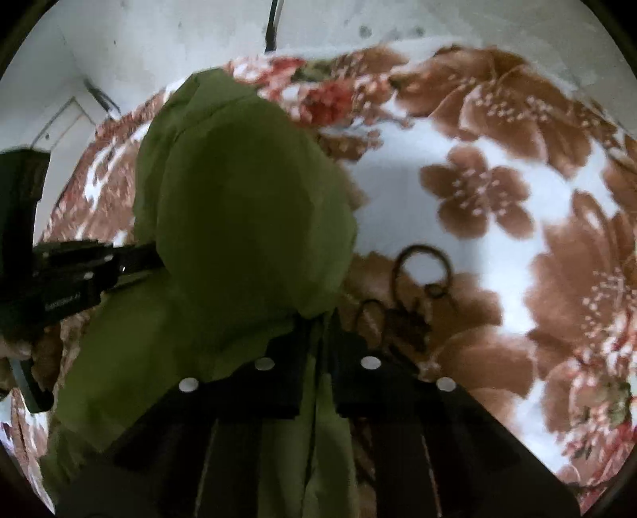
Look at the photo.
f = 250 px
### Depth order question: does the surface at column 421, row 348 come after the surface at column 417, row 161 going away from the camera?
No.

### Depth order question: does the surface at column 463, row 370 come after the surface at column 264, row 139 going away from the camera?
Yes.

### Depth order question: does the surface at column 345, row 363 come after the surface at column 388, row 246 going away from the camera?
No.

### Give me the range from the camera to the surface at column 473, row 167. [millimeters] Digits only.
146

